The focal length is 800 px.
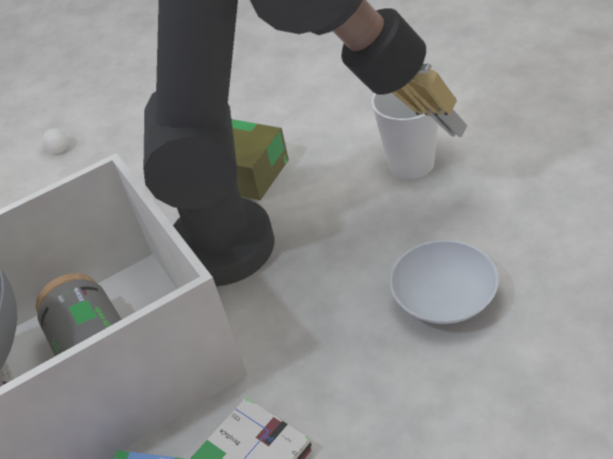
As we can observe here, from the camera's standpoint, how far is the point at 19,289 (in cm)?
98.7

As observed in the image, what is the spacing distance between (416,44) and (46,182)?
64.4cm

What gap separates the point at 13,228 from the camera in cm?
93.4

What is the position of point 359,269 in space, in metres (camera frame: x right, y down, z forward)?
(0.067, 0.050, 1.000)

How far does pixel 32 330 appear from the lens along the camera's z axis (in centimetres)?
100.8

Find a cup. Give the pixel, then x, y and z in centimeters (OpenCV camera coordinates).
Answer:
[405, 137], at (12.9, -12.1, 103.9)

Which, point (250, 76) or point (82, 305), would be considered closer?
point (82, 305)

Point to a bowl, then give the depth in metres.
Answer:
(443, 281), 0.959 metres

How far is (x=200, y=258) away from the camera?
1.007 m

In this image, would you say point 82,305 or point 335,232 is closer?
point 82,305

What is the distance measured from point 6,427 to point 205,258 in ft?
1.088

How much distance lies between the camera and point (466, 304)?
0.930 metres

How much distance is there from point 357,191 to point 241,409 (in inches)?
14.81

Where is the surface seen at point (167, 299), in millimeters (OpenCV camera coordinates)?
(-137, 68, 782)

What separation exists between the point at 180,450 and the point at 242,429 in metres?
0.076

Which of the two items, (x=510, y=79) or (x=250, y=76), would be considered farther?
(x=250, y=76)

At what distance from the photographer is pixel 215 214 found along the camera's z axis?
3.167 feet

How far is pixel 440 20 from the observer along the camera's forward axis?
1.377 m

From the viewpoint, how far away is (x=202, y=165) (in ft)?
2.914
